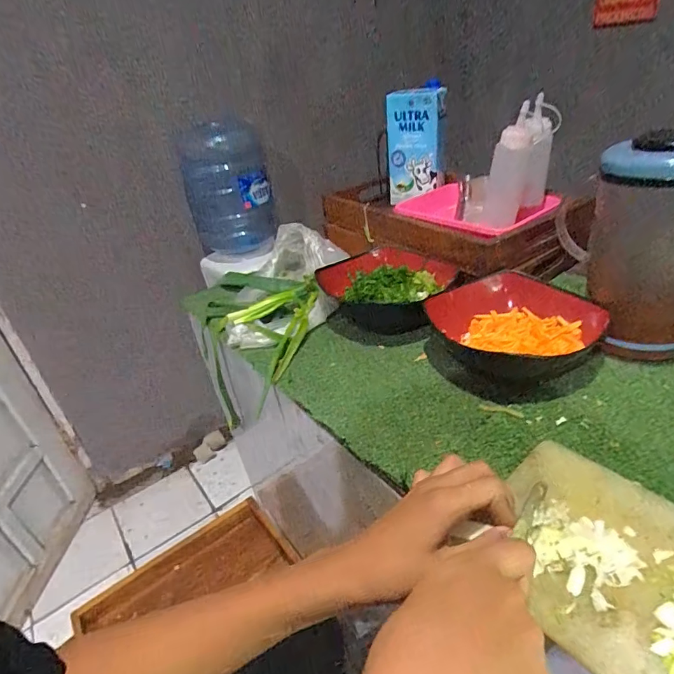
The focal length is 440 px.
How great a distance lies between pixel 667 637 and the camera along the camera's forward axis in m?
0.26

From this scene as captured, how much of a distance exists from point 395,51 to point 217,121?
2.224 feet

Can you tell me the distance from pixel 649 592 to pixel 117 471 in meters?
1.90

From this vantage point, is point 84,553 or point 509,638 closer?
point 509,638

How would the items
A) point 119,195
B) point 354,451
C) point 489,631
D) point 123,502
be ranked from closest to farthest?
point 489,631 < point 354,451 < point 119,195 < point 123,502

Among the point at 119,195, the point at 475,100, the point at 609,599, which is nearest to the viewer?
the point at 609,599

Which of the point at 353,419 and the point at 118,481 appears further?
the point at 118,481

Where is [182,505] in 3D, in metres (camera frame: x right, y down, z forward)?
(-0.571, 0.623, 1.640)

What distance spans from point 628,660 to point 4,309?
1.59m

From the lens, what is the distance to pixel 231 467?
178.8 centimetres

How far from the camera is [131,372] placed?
1.67m

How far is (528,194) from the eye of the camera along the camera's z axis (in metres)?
0.71

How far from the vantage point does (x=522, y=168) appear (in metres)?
0.65

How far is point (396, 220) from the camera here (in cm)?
74.4

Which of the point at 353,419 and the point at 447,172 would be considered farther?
the point at 447,172

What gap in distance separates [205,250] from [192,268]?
0.08 m

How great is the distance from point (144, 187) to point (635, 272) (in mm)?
1327

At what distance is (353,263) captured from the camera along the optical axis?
0.71 meters

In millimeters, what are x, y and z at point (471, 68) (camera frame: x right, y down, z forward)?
(235, -469, 774)

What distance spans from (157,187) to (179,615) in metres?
1.33

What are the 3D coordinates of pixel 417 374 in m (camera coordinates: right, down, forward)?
(0.097, 0.046, 0.533)

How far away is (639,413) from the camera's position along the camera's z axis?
0.43 m

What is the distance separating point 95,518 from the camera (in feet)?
5.32
